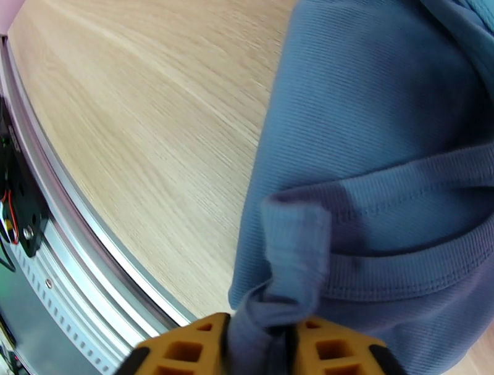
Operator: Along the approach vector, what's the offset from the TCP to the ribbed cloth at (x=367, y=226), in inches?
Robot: 1.2 inches
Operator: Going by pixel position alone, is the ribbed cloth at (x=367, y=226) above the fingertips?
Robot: yes
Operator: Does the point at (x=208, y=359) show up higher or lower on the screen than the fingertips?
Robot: lower
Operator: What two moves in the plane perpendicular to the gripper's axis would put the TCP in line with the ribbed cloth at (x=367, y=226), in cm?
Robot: right by 4.6 centimetres and up by 2.4 centimetres
